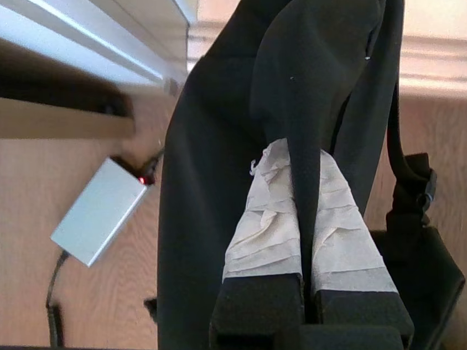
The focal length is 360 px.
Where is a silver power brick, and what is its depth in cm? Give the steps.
Pixel: (97, 211)
Edges: (69, 254), (129, 172)
Size in the image = sqrt((129 - 69)^2 + (254 - 172)^2) = 102 px
Real size: about 21.1 cm
Depth = focal length * real size / size in the image = 360 * 21.1 / 102 = 74.5 cm
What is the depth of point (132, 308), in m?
0.789
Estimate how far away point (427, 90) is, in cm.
69.8
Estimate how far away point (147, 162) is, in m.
0.757
